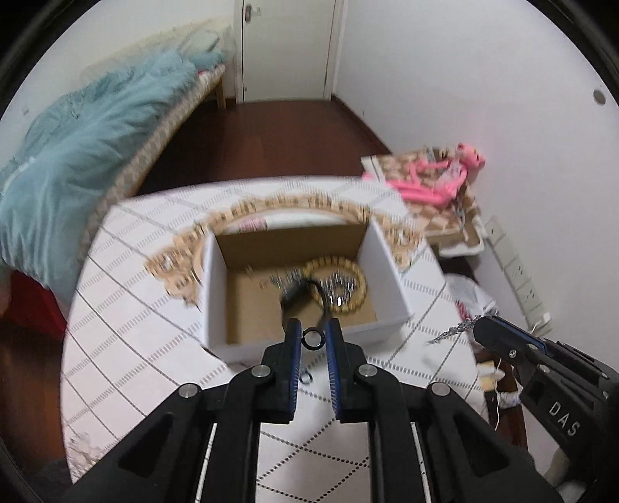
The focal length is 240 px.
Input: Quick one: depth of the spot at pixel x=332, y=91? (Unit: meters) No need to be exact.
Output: 1.87 meters
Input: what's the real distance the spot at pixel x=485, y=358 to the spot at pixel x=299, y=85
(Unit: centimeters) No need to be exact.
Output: 241 centimeters
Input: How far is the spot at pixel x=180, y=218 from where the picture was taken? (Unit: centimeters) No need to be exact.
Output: 32 centimeters
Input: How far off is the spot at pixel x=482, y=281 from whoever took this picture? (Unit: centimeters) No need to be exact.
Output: 71 centimeters
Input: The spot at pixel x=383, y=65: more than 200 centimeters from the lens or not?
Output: nope
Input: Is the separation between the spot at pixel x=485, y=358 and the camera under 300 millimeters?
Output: nope
